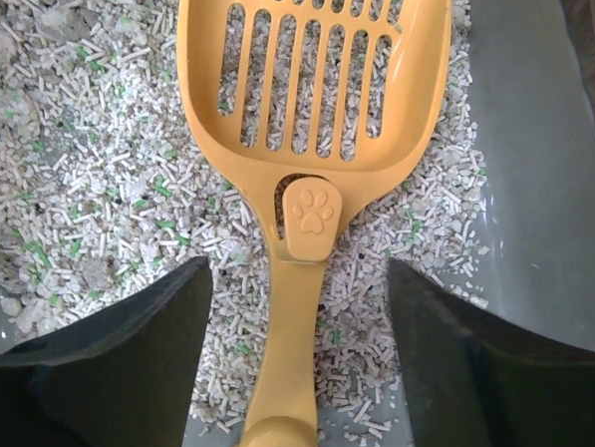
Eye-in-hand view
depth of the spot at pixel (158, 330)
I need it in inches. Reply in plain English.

The spot at pixel (158, 330) sits 3.7 inches from the camera.

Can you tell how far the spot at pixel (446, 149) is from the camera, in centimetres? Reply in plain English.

The spot at pixel (446, 149) has a depth from the camera of 19.6 centimetres.

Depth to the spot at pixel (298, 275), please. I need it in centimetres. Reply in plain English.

From the lens, the spot at pixel (298, 275) is about 15.8 centimetres away.

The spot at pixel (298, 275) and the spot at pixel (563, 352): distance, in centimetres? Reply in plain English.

The spot at pixel (563, 352) lies at a distance from the spot at pixel (298, 275) of about 9.9 centimetres.

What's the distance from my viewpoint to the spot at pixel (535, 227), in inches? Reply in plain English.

In camera coordinates, the spot at pixel (535, 227) has a depth of 6.9 inches.

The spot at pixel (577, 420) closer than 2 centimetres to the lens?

No.

